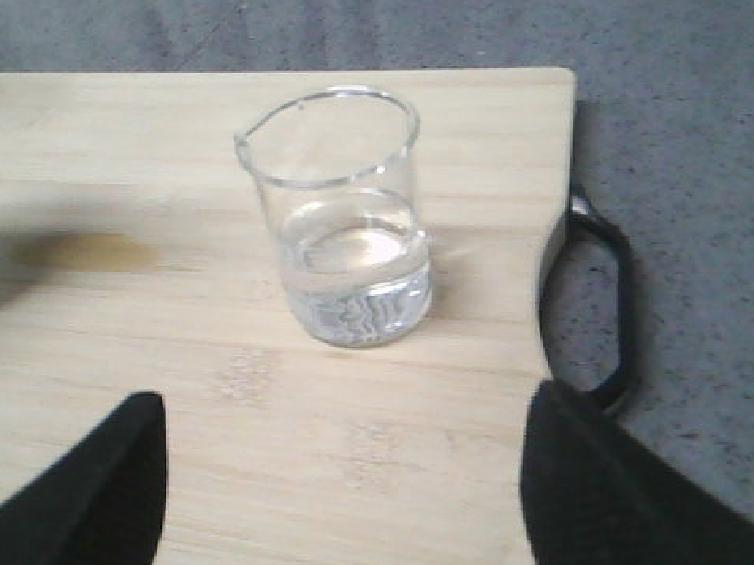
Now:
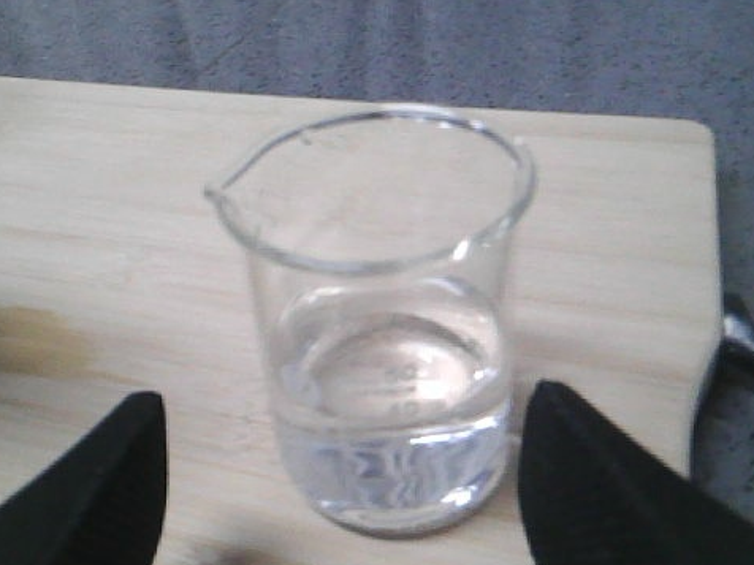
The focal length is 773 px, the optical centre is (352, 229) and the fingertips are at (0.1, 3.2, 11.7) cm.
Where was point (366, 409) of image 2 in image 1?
[339, 273]
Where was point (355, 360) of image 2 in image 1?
[331, 243]
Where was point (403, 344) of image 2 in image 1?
[356, 232]
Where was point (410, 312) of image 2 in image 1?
[358, 212]
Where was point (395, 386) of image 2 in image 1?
[354, 259]
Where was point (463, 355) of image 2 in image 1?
[392, 236]
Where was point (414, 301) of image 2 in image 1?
[360, 205]
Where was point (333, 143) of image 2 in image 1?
[304, 109]
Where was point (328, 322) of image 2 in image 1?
[313, 220]
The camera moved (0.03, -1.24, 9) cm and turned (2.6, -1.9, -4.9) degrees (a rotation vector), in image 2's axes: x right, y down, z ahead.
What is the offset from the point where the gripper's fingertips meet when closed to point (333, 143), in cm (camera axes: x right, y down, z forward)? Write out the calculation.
In image 1: (304, 109)
Lens distortion: small
Corrected for the turn = (304, 109) rotated by (-2.6, 1.9, 4.9) degrees = (339, 142)
Shift in x = 339 − 333 = 6 px, too small to triangulate
Estimated depth ≈ 17.9 cm
Right of the camera = (x − centre x) × depth ÷ focal length = (333 − 352) × 17.9 ÷ 773 = -0.4 cm
Down from the camera = (y − centre y) × depth ÷ focal length = (143 − 229) × 17.9 ÷ 773 = -2.0 cm
Offset = (right, down, depth) − fingertips = (-0.4, -2.0, 17.9) − (0.1, 3.2, 11.7) = (-0.5, -5.2, 6.2) cm
Between the fingers? no
